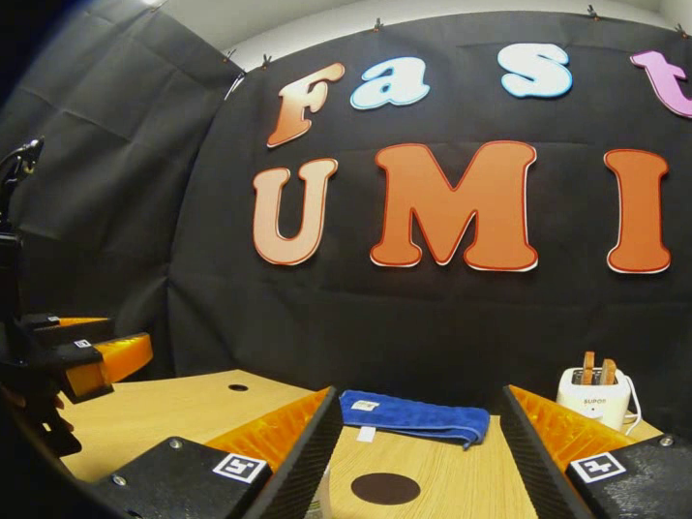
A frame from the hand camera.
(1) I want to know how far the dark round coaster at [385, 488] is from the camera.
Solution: 292 mm
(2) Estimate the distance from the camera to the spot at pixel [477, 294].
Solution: 519 mm
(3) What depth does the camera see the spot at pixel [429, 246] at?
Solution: 567 mm
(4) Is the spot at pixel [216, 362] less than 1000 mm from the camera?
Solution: yep
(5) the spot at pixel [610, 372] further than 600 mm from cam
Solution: nope
